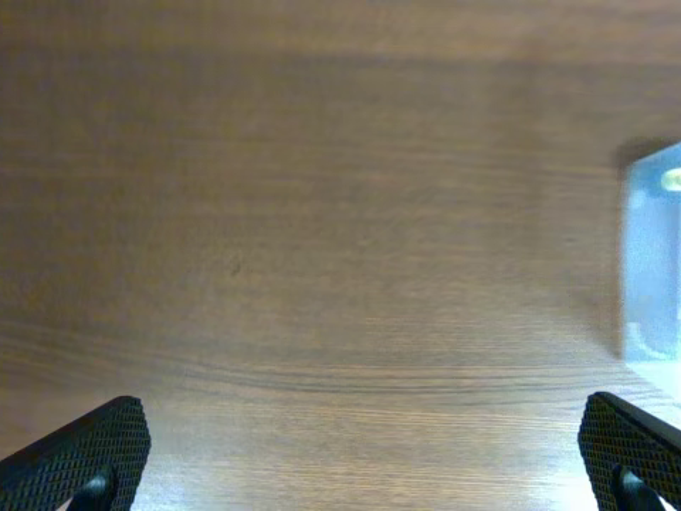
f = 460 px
Prompt: From this vantage point, how far off is the spot at pixel column 51, row 426 in millimetres? Roughly is fine.
Response: 379mm.

Prompt: From this vantage point, how far off is the spot at pixel column 335, row 274 in millimetres? Roughly is fine.
Response: 362mm.

Prompt: From this vantage point, how far off is the spot at pixel column 158, row 135 in millimetres? Roughly is fine.
Response: 368mm.

Prompt: From this vantage point, how far off is the spot at pixel column 88, row 259 in millimetres? Roughly is fine.
Response: 374mm.

Prompt: From this vantage point, how far off is the spot at pixel column 71, row 244 in millimetres? Roughly is fine.
Response: 374mm.

Prompt: From this vantage point, how far off is the spot at pixel column 297, row 210 in millimetres? Roughly is fine.
Response: 363mm.

